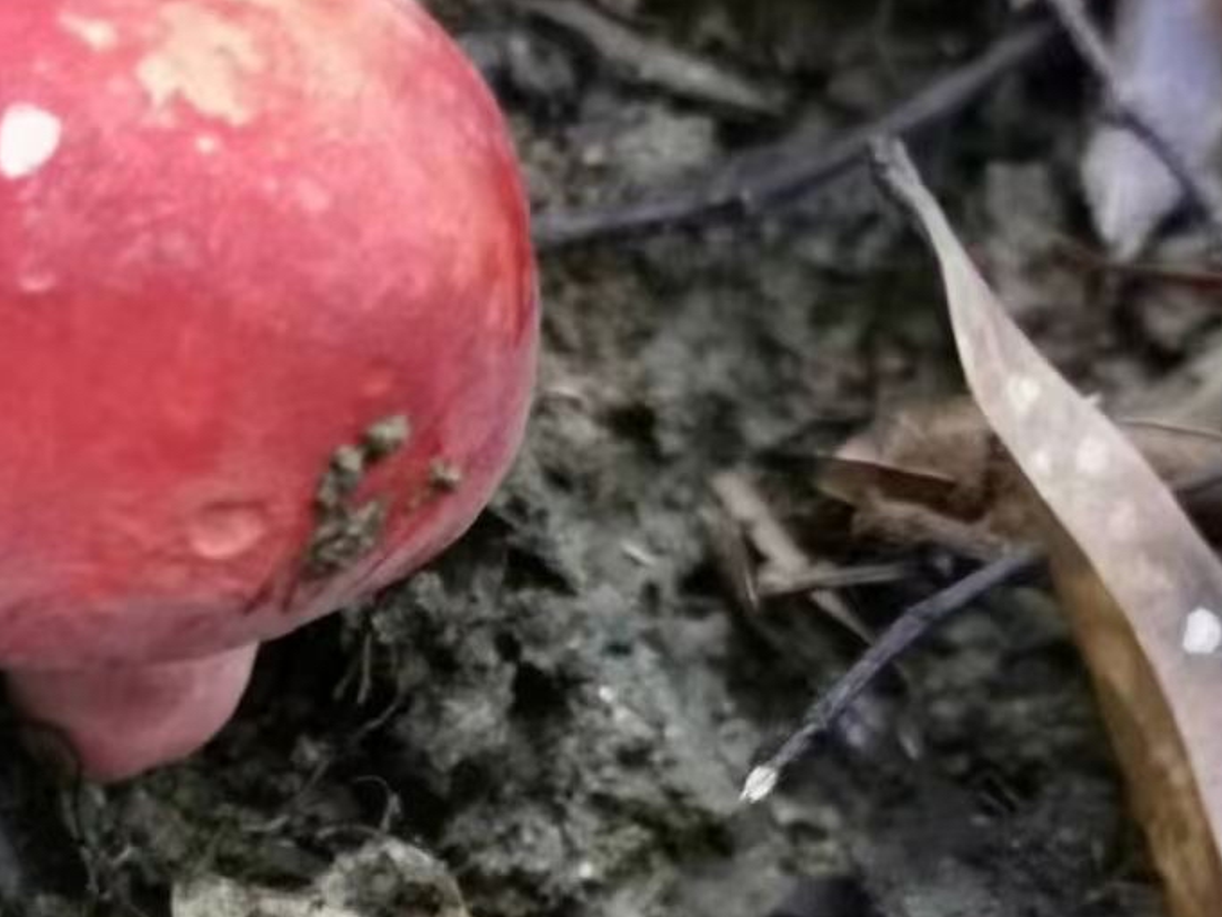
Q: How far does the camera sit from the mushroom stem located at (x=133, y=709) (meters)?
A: 0.234
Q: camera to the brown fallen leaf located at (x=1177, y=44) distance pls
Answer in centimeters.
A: 28.5
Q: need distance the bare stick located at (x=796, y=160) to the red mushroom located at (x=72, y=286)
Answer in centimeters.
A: 8.8
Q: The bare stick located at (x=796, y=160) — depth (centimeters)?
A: 27.4
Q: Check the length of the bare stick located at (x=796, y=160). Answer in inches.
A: 1.5
